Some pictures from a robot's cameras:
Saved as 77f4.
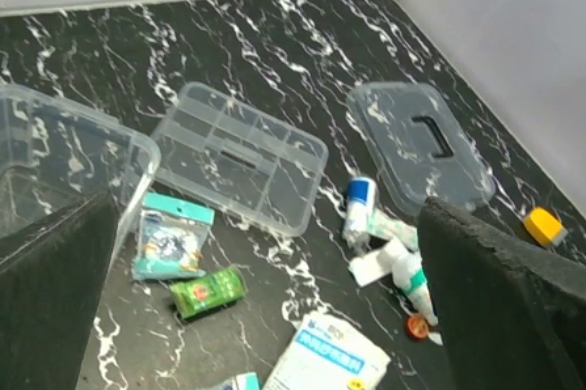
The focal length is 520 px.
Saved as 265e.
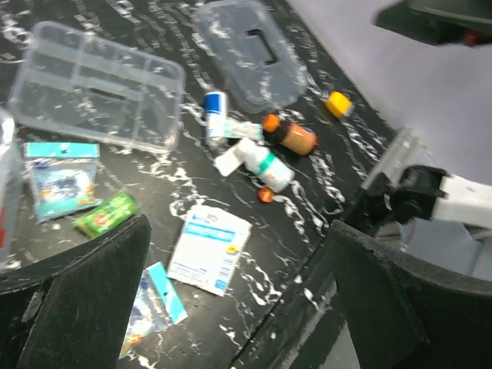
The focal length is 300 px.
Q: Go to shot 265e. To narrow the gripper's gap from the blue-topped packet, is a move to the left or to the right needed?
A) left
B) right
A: A) left
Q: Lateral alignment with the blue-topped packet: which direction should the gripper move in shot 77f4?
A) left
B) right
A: A) left
